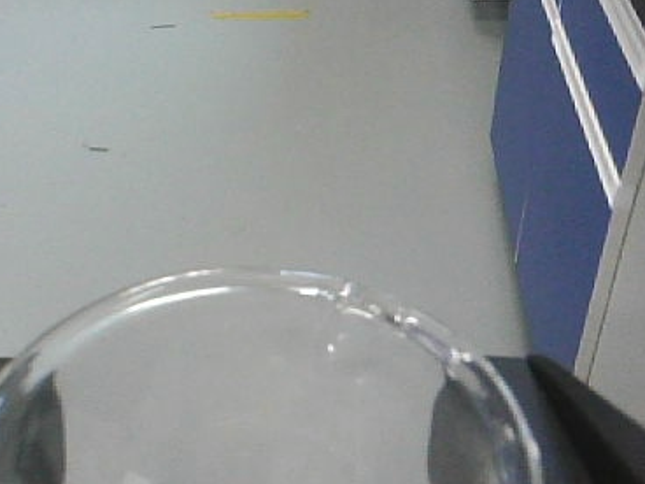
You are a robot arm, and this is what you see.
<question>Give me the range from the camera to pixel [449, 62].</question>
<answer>223.2 centimetres.</answer>
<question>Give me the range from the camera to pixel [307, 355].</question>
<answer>11.2 centimetres.</answer>
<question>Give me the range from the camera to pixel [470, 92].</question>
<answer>211.6 centimetres.</answer>
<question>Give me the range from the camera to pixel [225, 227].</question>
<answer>172.6 centimetres.</answer>
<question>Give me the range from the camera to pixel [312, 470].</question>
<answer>10.8 centimetres.</answer>
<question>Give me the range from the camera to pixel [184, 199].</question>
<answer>179.5 centimetres.</answer>
